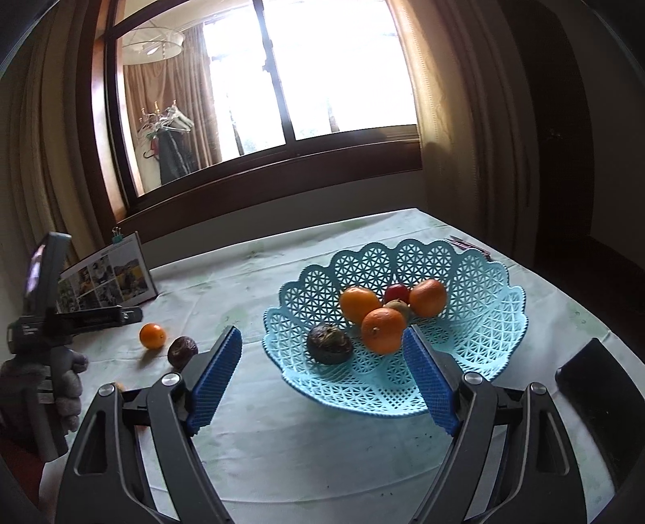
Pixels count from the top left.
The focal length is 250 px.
[request] Of two statements, 'the blue lattice basket near (482, 323) is left of the centre' and 'the blue lattice basket near (482, 323) is right of the centre', which is false, the first or the second?
(1) the first
(2) the second
[reply] 1
[request] In a selfie-style mirrored version of this photo, is the blue lattice basket near (482, 323) on the right side?
(1) yes
(2) no
[reply] 2
